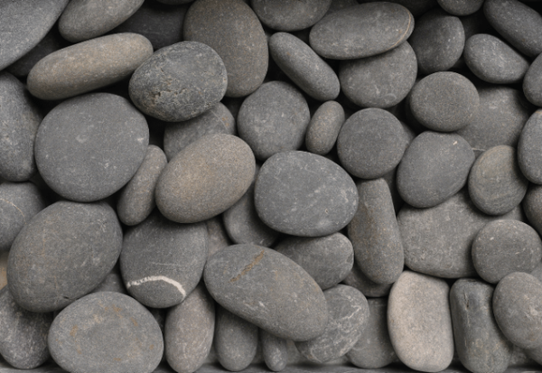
**The smooth stone seen at (x=443, y=236) — depth? Answer in a sentence.**
From where the picture was taken, the smooth stone seen at (x=443, y=236) is about 36.6cm away.

**What gripper opening do I need for the speckled stone seen at (x=267, y=291)? Answer in a sentence.**
Edge to edge, the speckled stone seen at (x=267, y=291) spans 3.7cm.

**how long is the speckled stone seen at (x=267, y=291) actually, not in the image
Answer in a sentence.**
The physical length of the speckled stone seen at (x=267, y=291) comes to roughly 6.7cm.

**Next: overall length of the flat oval stone seen at (x=88, y=66). Answer in a sentence.**
Taking its longest dimension, the flat oval stone seen at (x=88, y=66) measures about 6.2cm.

**Tell me the width of the smooth stone seen at (x=443, y=236) in the real world. Answer in a sentence.**
To grasp the smooth stone seen at (x=443, y=236), the gripper must open about 4.0cm.

**What's the round stone seen at (x=90, y=146)'s width? Answer in a sentence.**
The true width of the round stone seen at (x=90, y=146) is 5.8cm.

**camera to the speckled stone seen at (x=267, y=291) distance pls
Answer in a sentence.**
Relative to the camera, the speckled stone seen at (x=267, y=291) sits at a depth of 33.8cm.

